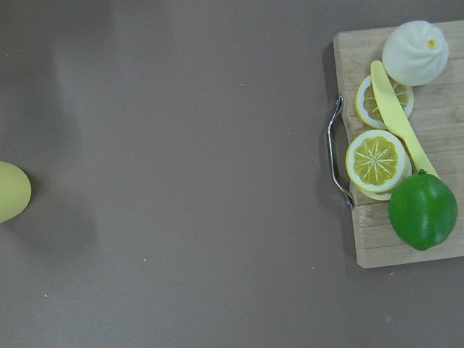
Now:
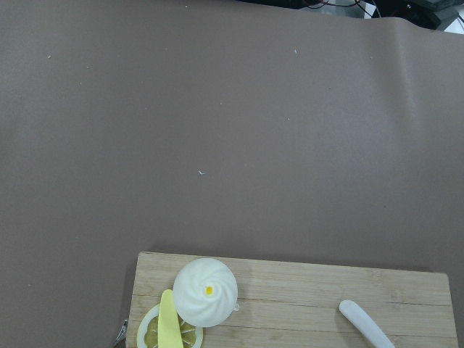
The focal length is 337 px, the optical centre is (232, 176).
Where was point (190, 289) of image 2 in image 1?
[412, 47]
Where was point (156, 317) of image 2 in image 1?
[369, 86]
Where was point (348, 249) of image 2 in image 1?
out of view
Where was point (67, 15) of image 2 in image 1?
out of view
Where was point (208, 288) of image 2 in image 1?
[430, 42]
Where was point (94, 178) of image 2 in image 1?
out of view
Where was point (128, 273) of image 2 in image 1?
[325, 58]
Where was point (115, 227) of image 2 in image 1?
[301, 17]
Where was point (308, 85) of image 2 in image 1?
out of view
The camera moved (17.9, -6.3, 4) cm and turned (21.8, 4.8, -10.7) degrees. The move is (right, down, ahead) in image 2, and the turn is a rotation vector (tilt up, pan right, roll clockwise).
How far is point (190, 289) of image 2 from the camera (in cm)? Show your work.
Match in image 1: (412, 47)
Lens distortion: small
Corrected for the turn = (412, 47) rotated by (-21.8, -4.8, 10.7) degrees = (377, 212)
Disparity in x = 377 - 190 = 187 px
Pixels from centre = 377 - 232 = 145 px
Depth = (focal length * move right - pixels from centre * move ahead) / disparity = (337 * 17.9 - 145 * 4) / 187 = (6032.3 - 580) / 187 = 5452.3 / 187 = 29.2 cm
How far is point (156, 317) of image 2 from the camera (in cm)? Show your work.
Match in image 1: (369, 86)
Lens distortion: small
Corrected for the turn = (369, 86) rotated by (-21.8, -4.8, 10.7) degrees = (337, 240)
Disparity in x = 337 - 156 = 181 px
Pixels from centre = 337 - 232 = 105 px
Depth = (focal length * move right - pixels from centre * move ahead) / disparity = (337 * 17.9 - 105 * 4) / 181 = (6032.3 - 420) / 181 = 5612.3 / 181 = 31.0 cm
